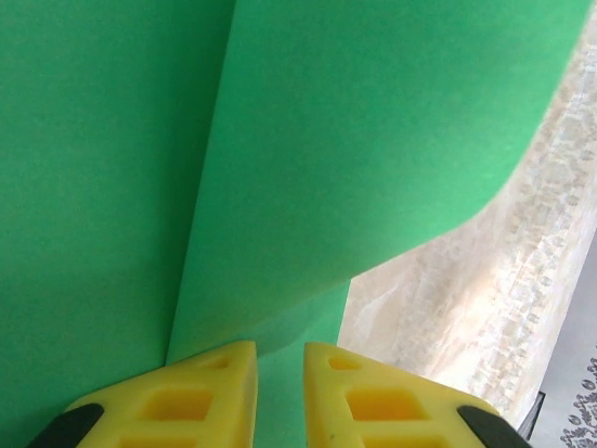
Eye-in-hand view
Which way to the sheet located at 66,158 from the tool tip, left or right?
left
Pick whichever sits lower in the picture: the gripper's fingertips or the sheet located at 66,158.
the gripper's fingertips
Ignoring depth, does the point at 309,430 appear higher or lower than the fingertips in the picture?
lower
